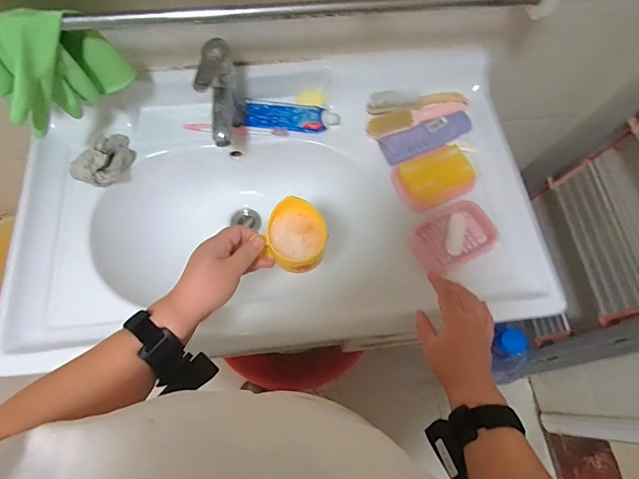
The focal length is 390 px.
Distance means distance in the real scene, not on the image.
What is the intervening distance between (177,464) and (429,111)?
2.197 feet

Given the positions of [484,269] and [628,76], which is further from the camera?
[628,76]

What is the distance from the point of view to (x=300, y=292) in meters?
0.609

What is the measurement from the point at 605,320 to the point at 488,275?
41.6 centimetres

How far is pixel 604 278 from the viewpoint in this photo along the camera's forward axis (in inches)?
32.17

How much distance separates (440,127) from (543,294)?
0.323 metres

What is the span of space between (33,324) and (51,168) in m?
0.261

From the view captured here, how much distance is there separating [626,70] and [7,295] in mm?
1149

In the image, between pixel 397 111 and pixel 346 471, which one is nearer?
pixel 346 471

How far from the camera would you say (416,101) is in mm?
665

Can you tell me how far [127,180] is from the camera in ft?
2.188

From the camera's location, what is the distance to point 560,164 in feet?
3.173

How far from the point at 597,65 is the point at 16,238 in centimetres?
111.6

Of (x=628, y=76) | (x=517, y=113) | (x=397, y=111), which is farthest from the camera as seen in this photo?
(x=517, y=113)

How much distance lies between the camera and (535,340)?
3.408 ft

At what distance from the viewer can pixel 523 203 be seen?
1.996 ft

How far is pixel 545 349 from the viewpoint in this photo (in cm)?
102.3

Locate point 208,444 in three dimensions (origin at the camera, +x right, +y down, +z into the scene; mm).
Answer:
(-67, 123, 234)

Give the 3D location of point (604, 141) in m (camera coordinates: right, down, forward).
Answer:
(0.611, -0.211, 0.854)

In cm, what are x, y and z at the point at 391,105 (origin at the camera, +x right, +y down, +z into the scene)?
(12.3, -23.1, 67.5)

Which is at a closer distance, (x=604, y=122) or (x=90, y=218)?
(x=90, y=218)

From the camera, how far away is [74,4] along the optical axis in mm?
526

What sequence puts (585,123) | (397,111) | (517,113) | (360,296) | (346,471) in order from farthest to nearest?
(517,113) > (585,123) > (397,111) > (360,296) > (346,471)
